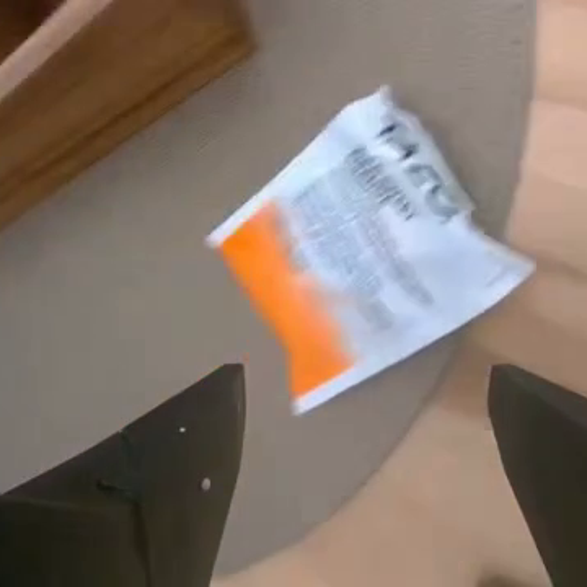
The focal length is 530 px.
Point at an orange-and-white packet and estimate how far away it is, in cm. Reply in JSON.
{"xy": [366, 263], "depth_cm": 14.7}
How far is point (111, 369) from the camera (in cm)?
19.8
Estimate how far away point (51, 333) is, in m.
0.211
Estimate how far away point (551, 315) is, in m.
0.130
